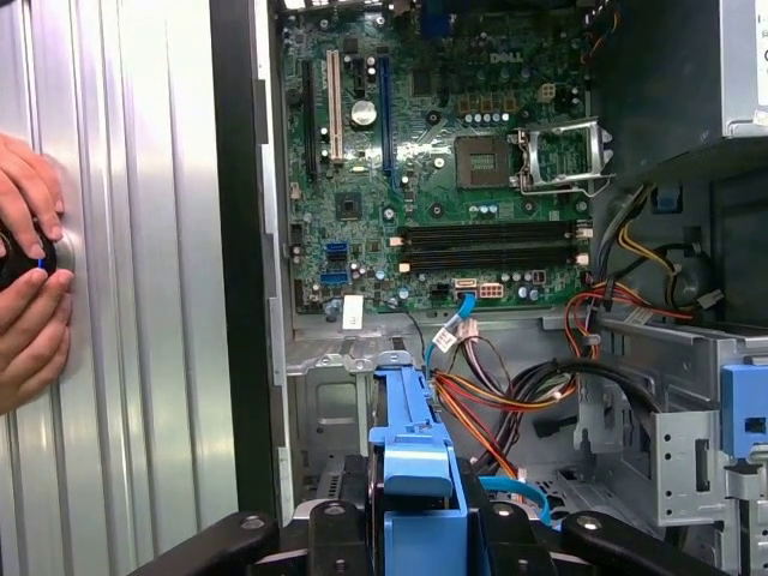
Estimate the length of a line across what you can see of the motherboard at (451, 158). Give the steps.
Actual size ≈ 24.1 cm
Opposite edges: (288, 162), (589, 155)
Size in the image = sqrt((589 - 288)^2 + (162 - 155)^2) = 301 px
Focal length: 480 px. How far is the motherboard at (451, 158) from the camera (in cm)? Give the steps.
Distance = focal length * actual size / size in the image = 480 * 24.1 / 301 = 38.4 cm
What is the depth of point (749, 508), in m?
0.248
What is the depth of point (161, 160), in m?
0.402
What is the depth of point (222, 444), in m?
0.411
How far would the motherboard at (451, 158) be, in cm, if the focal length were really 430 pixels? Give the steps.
Distance = focal length * actual size / size in the image = 430 * 24.1 / 301 = 34.4 cm
